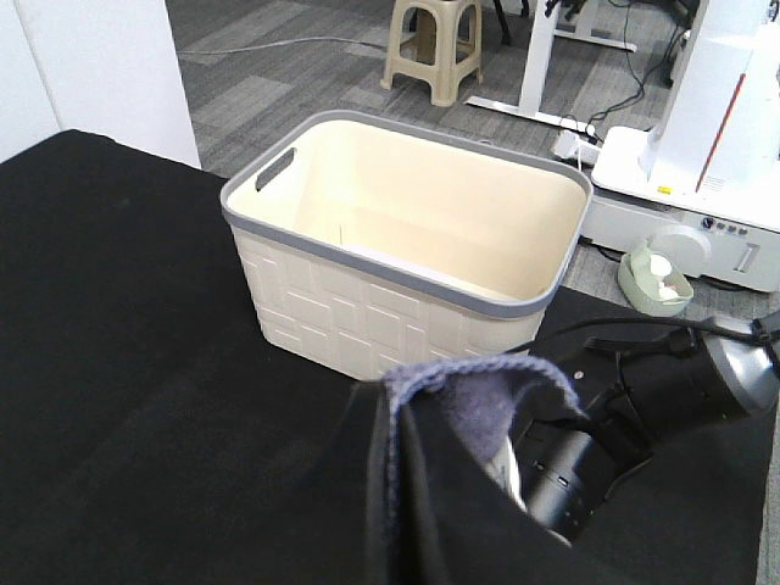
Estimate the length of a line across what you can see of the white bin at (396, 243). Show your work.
True size ≈ 31.4 cm
Edges: (360, 378), (422, 129)
Size in pixels = sqrt((422 - 360)^2 + (378 - 129)^2) = 257 px
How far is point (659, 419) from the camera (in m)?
0.424
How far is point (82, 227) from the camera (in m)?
0.912
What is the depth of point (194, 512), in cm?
58.5
